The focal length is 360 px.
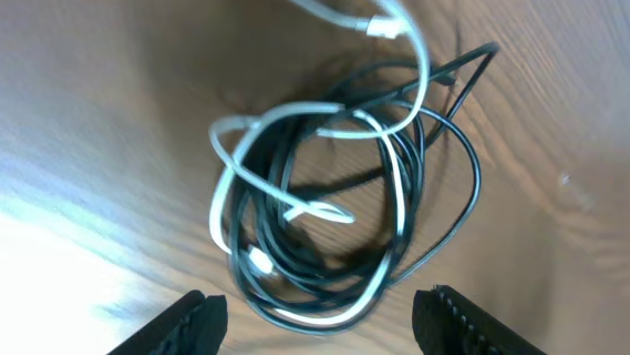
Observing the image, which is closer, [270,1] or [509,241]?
[270,1]

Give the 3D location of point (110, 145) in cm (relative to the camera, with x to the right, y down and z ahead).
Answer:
(-9.5, -1.5, 16.7)

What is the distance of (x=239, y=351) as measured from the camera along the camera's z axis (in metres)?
0.221

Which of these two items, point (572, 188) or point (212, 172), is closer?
point (212, 172)

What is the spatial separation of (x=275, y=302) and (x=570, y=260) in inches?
14.12

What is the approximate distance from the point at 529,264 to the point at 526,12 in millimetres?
236

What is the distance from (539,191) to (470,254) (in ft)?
0.338

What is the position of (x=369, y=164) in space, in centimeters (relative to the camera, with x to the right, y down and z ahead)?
(3.6, -0.8, 24.0)

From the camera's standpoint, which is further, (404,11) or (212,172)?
(404,11)

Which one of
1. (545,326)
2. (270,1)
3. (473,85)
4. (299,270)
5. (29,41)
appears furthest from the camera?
(545,326)

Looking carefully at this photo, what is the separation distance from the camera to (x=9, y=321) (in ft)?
0.530

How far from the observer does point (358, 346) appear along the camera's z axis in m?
0.267

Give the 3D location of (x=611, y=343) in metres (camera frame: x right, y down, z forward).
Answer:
(0.423, 0.236, 0.503)

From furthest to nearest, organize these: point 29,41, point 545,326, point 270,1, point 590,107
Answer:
point 545,326, point 590,107, point 270,1, point 29,41

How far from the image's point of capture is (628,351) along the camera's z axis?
0.538m

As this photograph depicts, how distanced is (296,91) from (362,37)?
2.20 inches

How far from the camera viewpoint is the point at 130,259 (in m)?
0.181

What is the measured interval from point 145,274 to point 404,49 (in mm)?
205

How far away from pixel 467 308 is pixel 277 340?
0.182 metres

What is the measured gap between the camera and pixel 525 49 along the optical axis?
29.4 centimetres

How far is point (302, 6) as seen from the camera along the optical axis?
0.650 ft

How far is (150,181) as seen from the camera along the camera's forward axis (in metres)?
0.178

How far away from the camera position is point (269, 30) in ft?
0.630
